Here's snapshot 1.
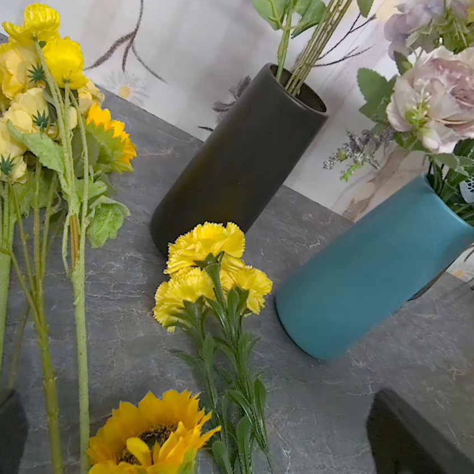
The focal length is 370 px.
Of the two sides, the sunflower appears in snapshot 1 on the left.
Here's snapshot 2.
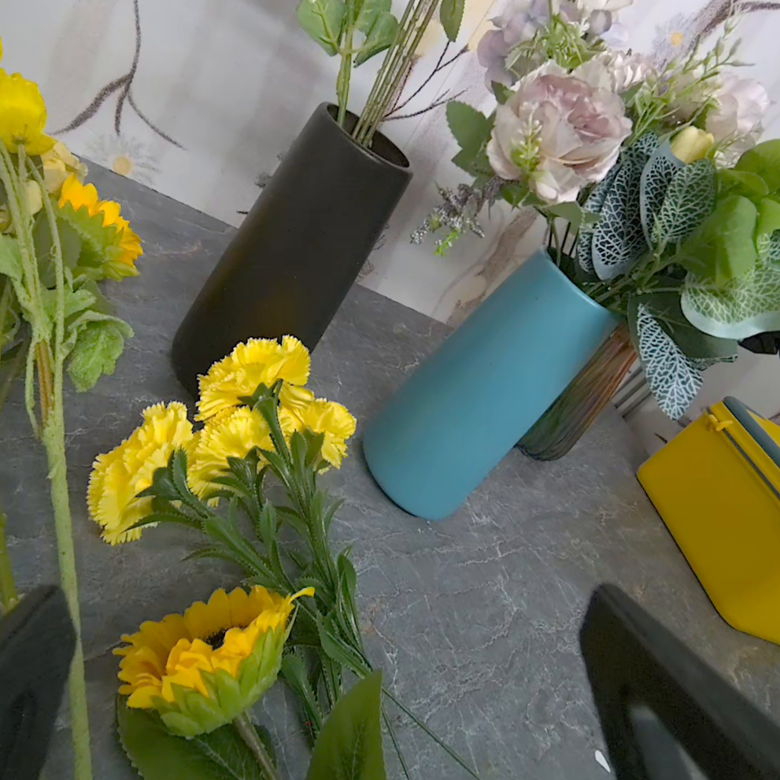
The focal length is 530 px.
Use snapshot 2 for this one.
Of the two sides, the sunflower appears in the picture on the left.
